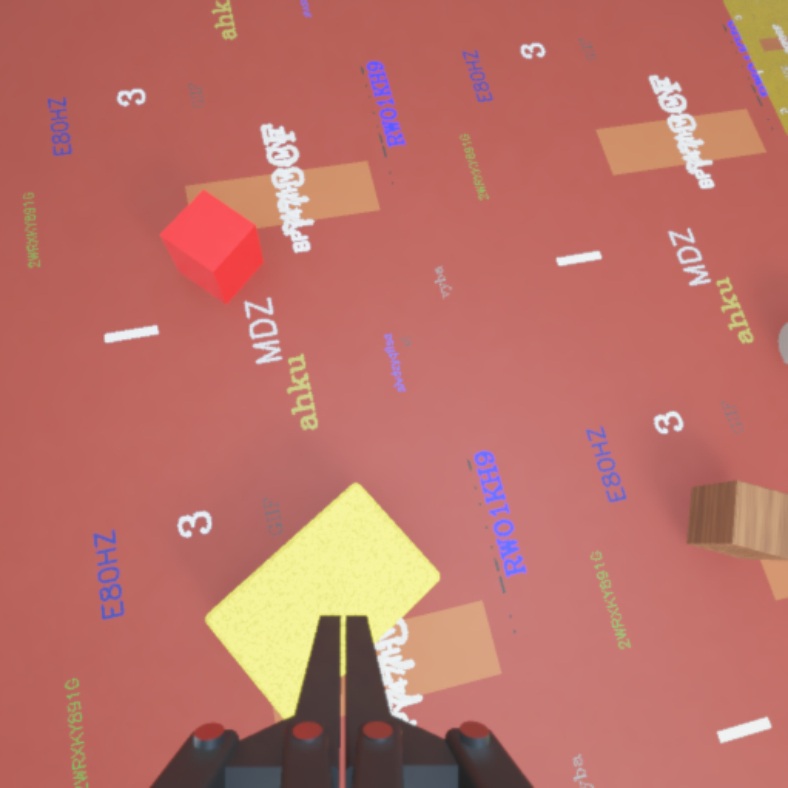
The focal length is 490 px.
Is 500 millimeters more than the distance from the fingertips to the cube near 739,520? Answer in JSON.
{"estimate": true}

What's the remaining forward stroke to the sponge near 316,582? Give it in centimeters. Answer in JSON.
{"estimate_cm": 11.4}

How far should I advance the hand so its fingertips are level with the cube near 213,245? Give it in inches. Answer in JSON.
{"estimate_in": 5.7}

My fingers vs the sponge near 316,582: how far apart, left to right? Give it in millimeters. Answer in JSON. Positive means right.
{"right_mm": -14}

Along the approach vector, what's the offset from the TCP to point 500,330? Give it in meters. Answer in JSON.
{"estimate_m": 0.185}

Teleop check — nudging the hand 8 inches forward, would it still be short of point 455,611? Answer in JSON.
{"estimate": false}

